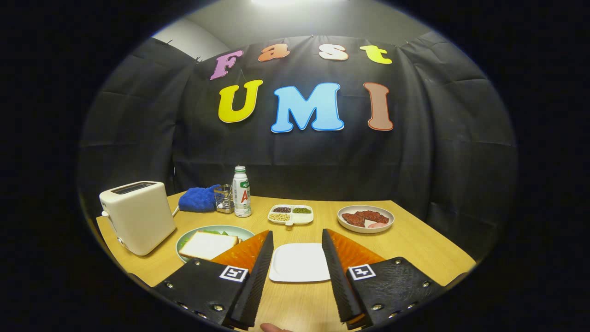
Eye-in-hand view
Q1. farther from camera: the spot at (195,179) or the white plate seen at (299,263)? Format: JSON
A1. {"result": "spot at (195,179)"}

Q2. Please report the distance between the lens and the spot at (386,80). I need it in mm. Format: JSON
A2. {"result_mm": 598}

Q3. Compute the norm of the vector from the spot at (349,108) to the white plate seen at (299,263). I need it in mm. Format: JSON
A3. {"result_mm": 736}

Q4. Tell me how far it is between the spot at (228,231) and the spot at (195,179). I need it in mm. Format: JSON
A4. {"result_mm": 770}

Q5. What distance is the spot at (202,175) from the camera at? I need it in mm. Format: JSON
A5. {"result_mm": 868}

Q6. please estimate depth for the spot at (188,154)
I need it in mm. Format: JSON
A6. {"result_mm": 878}

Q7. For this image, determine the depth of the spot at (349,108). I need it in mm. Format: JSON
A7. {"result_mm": 654}

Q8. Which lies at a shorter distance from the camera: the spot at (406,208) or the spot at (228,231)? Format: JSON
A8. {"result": "spot at (228,231)"}

